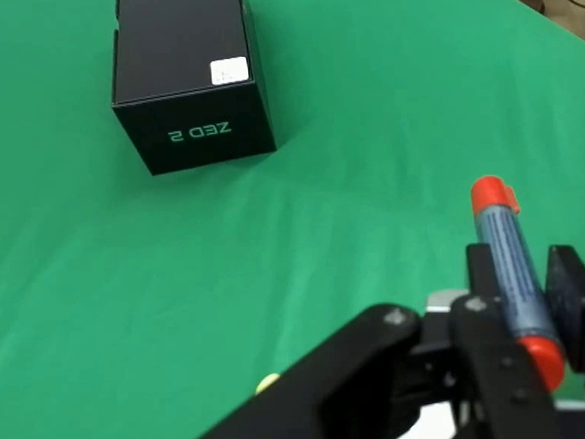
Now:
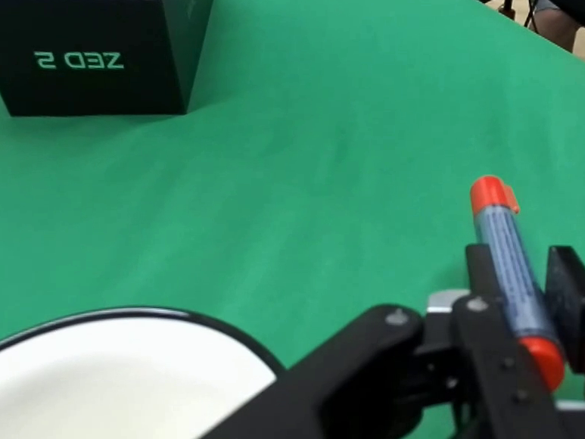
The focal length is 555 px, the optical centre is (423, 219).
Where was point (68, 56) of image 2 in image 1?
[192, 130]
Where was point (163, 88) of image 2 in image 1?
[261, 139]
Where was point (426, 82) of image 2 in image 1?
[450, 84]
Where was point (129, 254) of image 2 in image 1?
[285, 278]
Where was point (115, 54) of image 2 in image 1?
[225, 123]
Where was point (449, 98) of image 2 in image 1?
[471, 99]
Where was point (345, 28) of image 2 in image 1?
[372, 33]
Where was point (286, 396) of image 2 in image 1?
on the gripper
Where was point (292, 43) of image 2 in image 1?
[333, 59]
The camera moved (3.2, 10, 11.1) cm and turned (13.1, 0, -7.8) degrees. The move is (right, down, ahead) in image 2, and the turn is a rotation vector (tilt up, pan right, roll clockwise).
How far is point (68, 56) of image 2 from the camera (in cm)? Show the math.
Match in image 1: (192, 130)
Lens distortion: small
Without the rotation = (192, 130) rotated by (-13.1, 0, 7.8) degrees = (201, 227)
Disparity in y = 227 - 56 = 171 px
Pixels from centre = 227 - 219 = 8 px
Depth = (focal length · move down - pixels from centre · move ahead) / disparity = (555 · 10 - 8 · 11.1) / 171 = (5550 - 88.8) / 171 = 5461.2 / 171 = 31.9 cm
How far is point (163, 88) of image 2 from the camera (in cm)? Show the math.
Match in image 1: (261, 139)
Lens distortion: small
Without the rotation = (261, 139) rotated by (-13.1, 0, 7.8) degrees = (266, 245)
Disparity in y = 245 - 88 = 157 px
Pixels from centre = 245 - 219 = 26 px
Depth = (focal length · move down - pixels from centre · move ahead) / disparity = (555 · 10 - 26 · 11.1) / 157 = (5550 - 288.6) / 157 = 5261.4 / 157 = 33.5 cm
